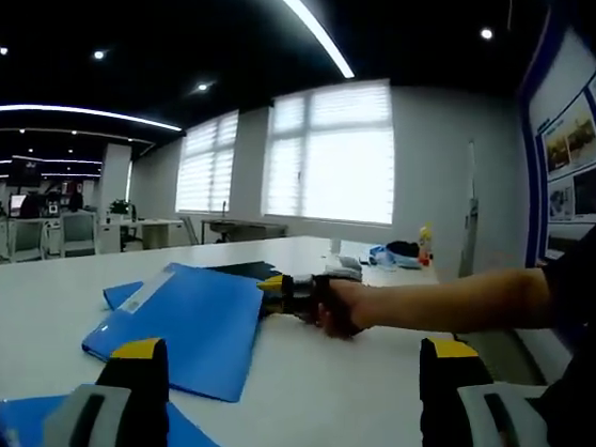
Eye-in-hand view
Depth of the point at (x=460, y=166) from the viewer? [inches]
71.0 in

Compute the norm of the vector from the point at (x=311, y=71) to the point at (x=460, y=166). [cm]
228.1 cm

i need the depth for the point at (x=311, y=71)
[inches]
104.1 in

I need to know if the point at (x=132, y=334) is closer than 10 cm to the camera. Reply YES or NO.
NO

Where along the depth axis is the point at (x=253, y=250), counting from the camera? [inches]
44.8 in

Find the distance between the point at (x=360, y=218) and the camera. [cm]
241.4 cm

